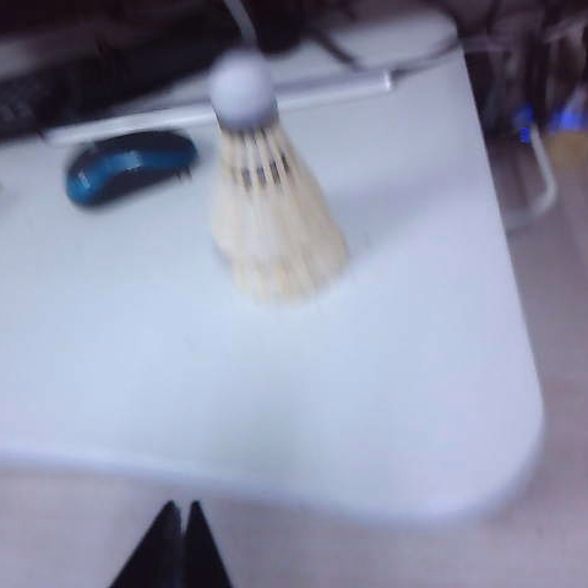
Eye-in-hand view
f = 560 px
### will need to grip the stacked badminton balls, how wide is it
I'd estimate 0.045 meters.

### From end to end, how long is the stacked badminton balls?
0.108 meters, roughly.

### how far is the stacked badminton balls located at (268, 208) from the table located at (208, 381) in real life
Estimated: 0.082 meters.

